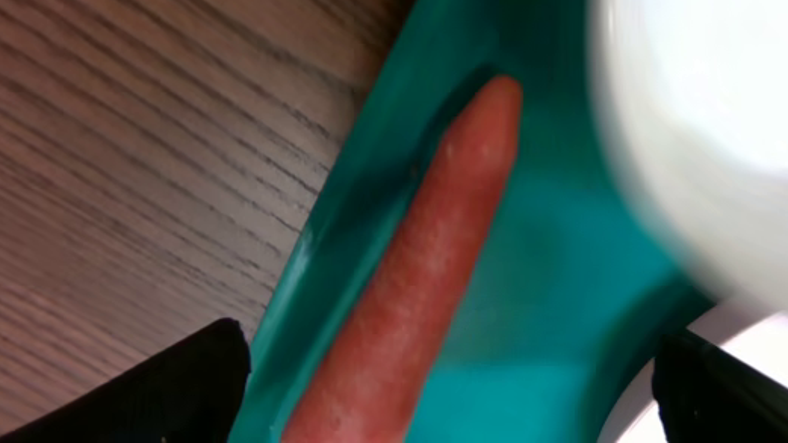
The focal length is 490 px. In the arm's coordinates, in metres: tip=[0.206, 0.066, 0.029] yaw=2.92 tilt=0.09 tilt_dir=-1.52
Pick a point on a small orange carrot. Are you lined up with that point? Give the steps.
Small orange carrot: at (419, 275)
Spot straight below the gripper: (450, 289)
Offset right in the image ~ -0.007 m
Offset up in the image ~ 0.004 m
Image right, in the arm's axes = (cos(yaw), sin(yaw)) = (cos(2.92), sin(2.92)) = (-0.976, 0.220)
Image up, in the arm's axes = (-sin(yaw), cos(yaw)) = (-0.220, -0.976)
Move = offset right * image right + offset up * image up = -0.007 * (-0.976, 0.220) + 0.004 * (-0.220, -0.976) = (0.006, -0.005) m
New position = tip + move = (0.206, 0.066) + (0.006, -0.005) = (0.212, 0.061) m
Length of the move = sqrt(0.006**2 + (-0.005)**2) = 0.008 m
Lined up (within 0.02 m)? 0.008 < 0.02, so yes
